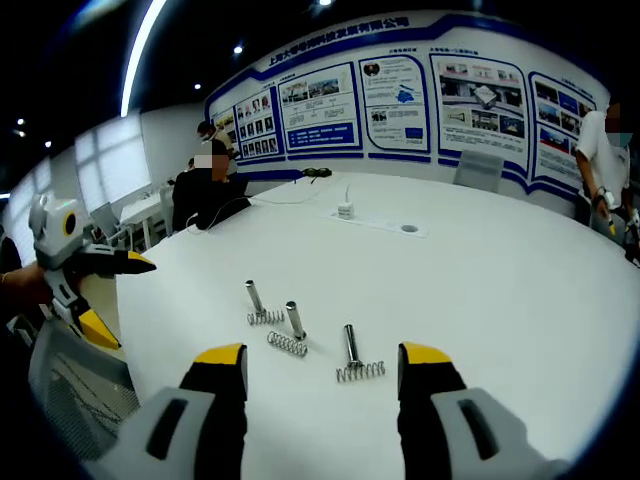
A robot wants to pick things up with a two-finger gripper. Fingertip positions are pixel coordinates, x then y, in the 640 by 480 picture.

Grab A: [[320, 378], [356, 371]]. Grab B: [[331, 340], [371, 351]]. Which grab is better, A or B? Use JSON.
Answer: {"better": "B", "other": "finger_hits_object"}

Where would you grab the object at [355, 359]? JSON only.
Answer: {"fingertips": [[338, 349], [364, 344]]}

